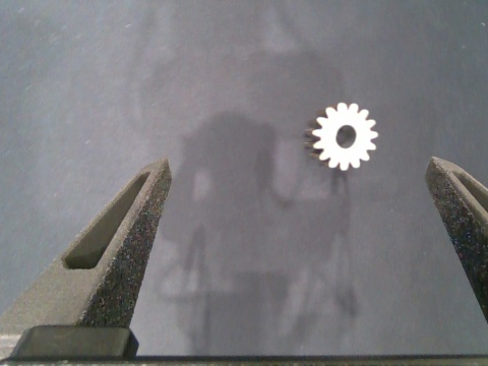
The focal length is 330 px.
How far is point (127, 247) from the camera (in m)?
0.087
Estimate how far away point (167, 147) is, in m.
0.213
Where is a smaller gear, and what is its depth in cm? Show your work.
Pixel: (346, 120)
Endpoints: (328, 161), (362, 110)
Size in the image = √((362 − 328)² + (161 − 110)²) = 61 px
True size ≈ 4.1 cm
Depth = focal length × true size ÷ size in the image = 330 × 4.1 ÷ 61 = 22.2 cm
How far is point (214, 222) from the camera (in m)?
0.225
